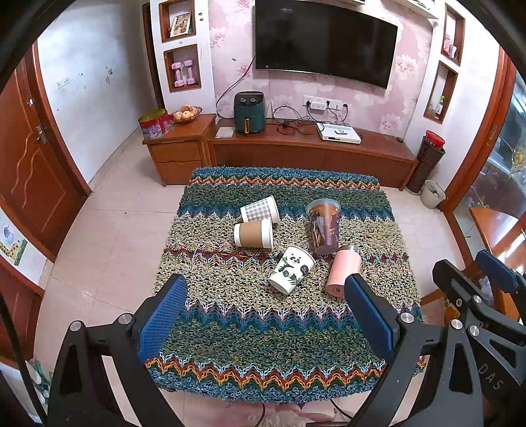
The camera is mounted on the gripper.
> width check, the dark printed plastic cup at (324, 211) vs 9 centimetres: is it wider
No.
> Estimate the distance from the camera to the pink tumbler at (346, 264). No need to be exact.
38 centimetres.
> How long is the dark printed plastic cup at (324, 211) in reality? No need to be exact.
13 centimetres.
